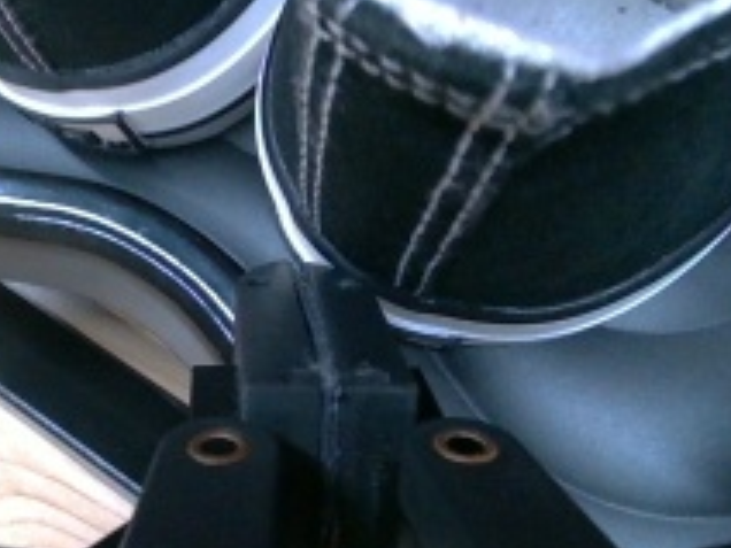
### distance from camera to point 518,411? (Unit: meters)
0.136 meters

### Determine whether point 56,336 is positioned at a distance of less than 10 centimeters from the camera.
nope

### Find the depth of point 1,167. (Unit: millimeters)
131 millimeters

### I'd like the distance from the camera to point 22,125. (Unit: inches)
5.5 inches

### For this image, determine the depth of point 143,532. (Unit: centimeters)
5.9 centimeters

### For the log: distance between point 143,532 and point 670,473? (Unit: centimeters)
10.4 centimeters

